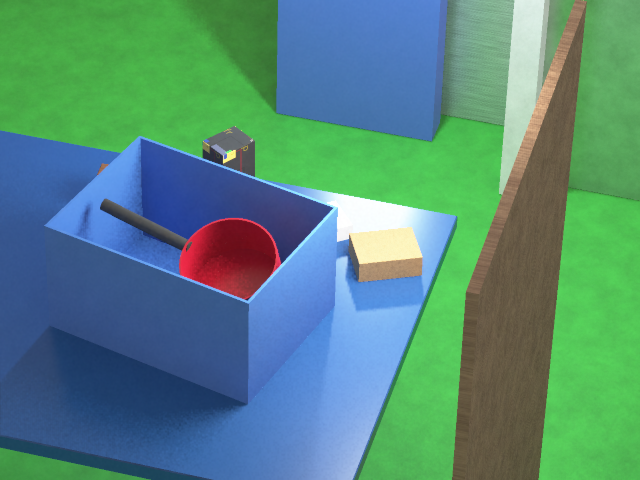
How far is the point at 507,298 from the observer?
422.7 centimetres

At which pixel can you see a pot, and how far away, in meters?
(216, 251), 4.587 meters

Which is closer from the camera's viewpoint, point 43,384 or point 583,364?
point 43,384

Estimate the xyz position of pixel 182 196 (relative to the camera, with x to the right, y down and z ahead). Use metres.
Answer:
(-0.243, -0.077, 4.687)

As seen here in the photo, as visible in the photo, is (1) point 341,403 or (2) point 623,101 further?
(2) point 623,101

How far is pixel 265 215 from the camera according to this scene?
15.117 feet

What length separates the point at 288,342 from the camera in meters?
4.52

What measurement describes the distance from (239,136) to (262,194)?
0.902ft

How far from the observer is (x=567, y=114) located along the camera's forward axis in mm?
4553

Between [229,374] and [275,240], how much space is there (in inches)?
12.22

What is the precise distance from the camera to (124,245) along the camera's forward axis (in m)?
4.74

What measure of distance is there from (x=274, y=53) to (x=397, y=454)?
148.5 centimetres

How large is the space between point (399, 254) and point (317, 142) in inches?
65.19

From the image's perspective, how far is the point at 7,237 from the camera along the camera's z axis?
4.78m

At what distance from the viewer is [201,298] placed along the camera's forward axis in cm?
435.9

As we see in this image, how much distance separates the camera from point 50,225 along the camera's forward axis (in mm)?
4466

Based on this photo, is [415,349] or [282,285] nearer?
[282,285]

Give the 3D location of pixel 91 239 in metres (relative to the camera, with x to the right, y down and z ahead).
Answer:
(-0.399, -0.001, 4.618)
